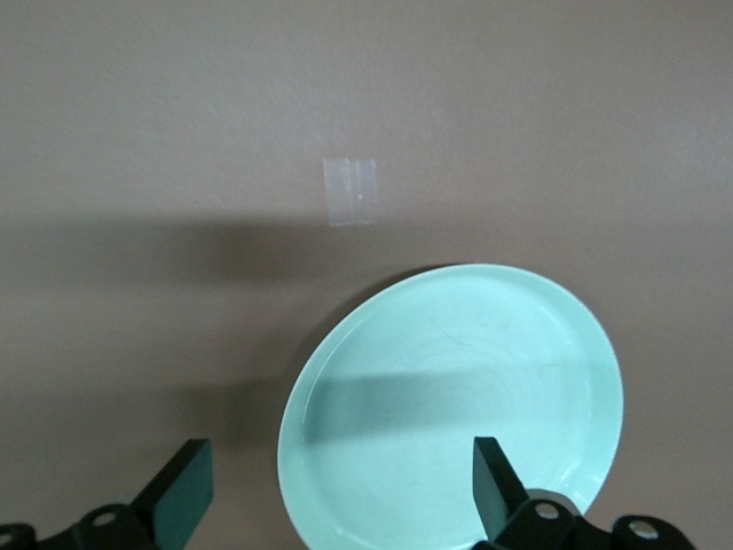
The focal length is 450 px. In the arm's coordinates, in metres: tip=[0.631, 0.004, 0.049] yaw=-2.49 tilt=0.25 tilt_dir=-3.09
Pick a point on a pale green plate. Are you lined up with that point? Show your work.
Pale green plate: pixel (464, 352)
Where the gripper would land: (325, 384)
Offset right in the image ≈ 0.072 m
Offset up in the image ≈ 0.008 m
Image right, in the arm's axes = (cos(yaw), sin(yaw)) = (cos(-2.49), sin(-2.49)) = (-0.795, -0.606)
Image up, in the arm's axes = (-sin(yaw), cos(yaw)) = (0.606, -0.795)
Move = offset right × image right + offset up × image up = 0.072 × (-0.795, -0.606) + 0.008 × (0.606, -0.795) = (-0.052, -0.050) m
Target = tip + move = (0.631, 0.004) + (-0.052, -0.050) = (0.579, -0.046) m
Distance to move = √((-0.052)² + (-0.050)²) = 0.072 m
Lined up (within 0.02 m)? 0.072 ≥ 0.02, so no
